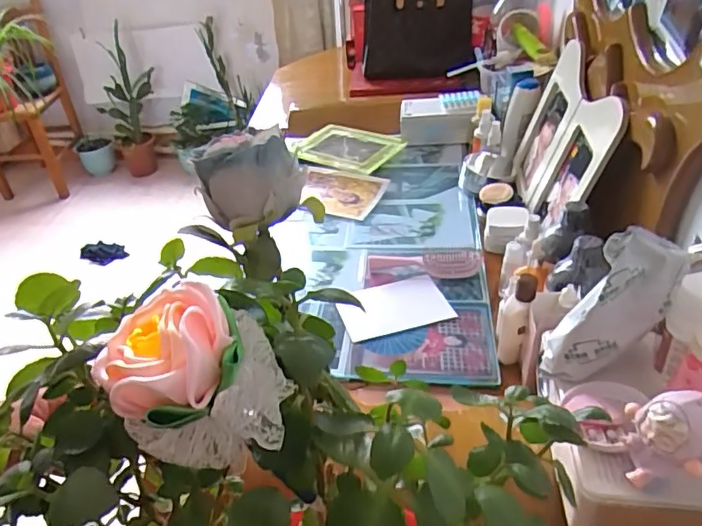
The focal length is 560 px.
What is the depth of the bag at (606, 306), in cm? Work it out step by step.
Edges: (661, 237), (565, 382)
Actual size ~ 15.2 cm
Size in the image = sqrt((661 - 565)**2 + (382 - 237)**2) = 174 px
Depth = focal length * actual size / size in the image = 560 * 15.2 / 174 = 48.9 cm
